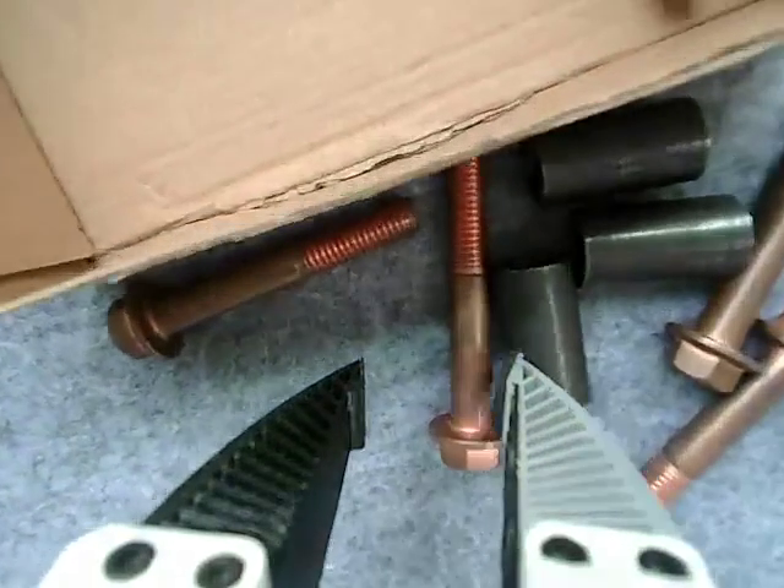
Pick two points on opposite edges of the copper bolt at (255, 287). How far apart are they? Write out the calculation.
Real size ≈ 6.3 cm
Edges: (112, 337), (392, 241)
Size in the image = √((392 − 112)² + (337 − 241)²) = 296 px
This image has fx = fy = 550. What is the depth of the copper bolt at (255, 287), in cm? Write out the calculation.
Depth = focal length × real size / size in the image = 550 × 6.3 / 296 = 11.7 cm
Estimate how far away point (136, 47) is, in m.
0.109
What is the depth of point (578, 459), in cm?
9.1
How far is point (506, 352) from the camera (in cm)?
12.0
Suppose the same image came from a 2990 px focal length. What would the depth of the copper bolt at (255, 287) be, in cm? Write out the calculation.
Depth = focal length × real size / size in the image = 2990 × 6.3 / 296 = 63.6 cm
